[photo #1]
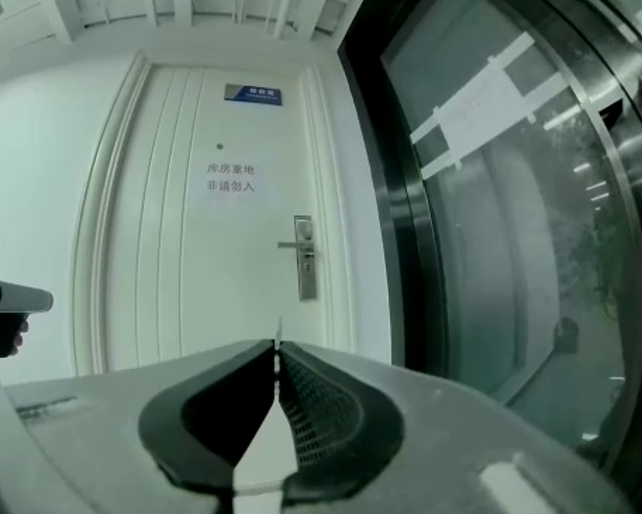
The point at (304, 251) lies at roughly 81.6 centimeters from the camera.
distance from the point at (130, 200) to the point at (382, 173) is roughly 103.9 centimeters
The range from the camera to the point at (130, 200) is 56.2 centimeters.
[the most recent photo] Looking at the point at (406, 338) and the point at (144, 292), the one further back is the point at (406, 338).
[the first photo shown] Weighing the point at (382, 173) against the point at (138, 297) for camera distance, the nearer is the point at (138, 297).
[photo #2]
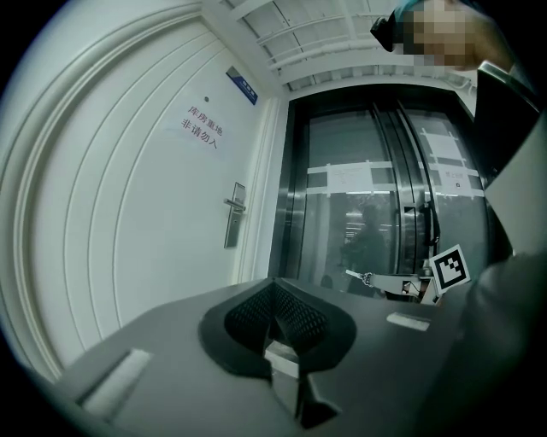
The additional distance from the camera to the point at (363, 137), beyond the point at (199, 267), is 35.5 centimeters.
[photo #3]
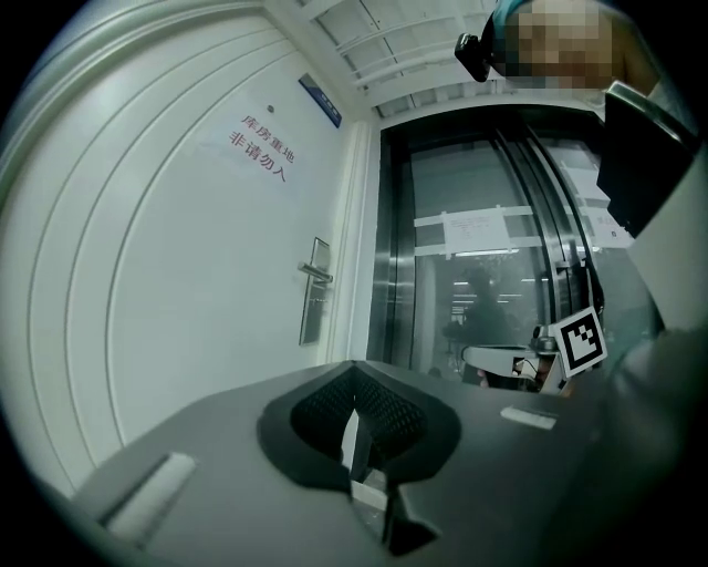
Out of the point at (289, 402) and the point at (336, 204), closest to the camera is the point at (289, 402).
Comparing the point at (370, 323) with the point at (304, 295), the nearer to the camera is the point at (304, 295).
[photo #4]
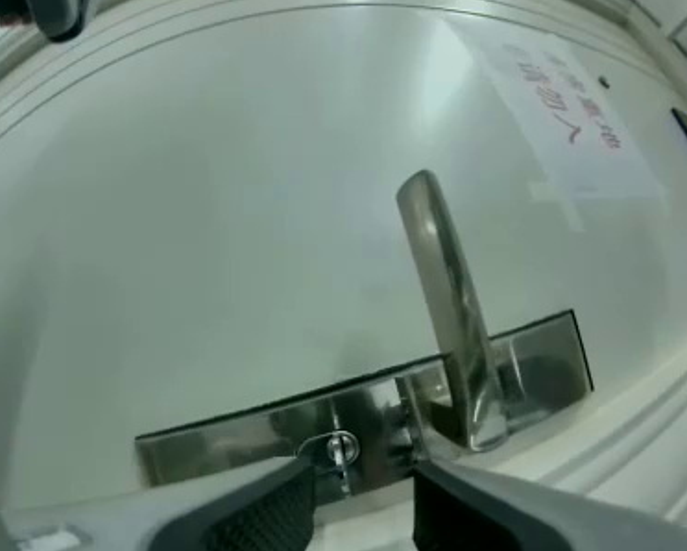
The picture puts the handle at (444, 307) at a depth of 11.5 centimeters.
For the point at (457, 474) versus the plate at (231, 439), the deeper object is the plate at (231, 439).
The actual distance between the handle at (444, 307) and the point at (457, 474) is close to 6.6 centimeters.
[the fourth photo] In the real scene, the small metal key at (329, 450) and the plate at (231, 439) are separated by 5.9 centimeters, point to point.
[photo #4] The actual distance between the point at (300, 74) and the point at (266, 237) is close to 17.3 centimeters.
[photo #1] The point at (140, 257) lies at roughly 57.1 centimeters from the camera.
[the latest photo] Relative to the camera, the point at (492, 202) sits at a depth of 20.4 centimeters.
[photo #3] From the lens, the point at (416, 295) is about 81.1 centimeters away.
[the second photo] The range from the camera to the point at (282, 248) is 87.4 centimeters.
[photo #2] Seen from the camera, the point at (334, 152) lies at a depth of 92.4 centimeters.
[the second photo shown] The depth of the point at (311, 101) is 108.1 centimeters.
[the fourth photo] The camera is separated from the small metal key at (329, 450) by 14.2 centimeters.
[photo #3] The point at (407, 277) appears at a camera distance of 84.7 centimeters.
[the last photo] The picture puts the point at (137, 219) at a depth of 19.3 centimeters.
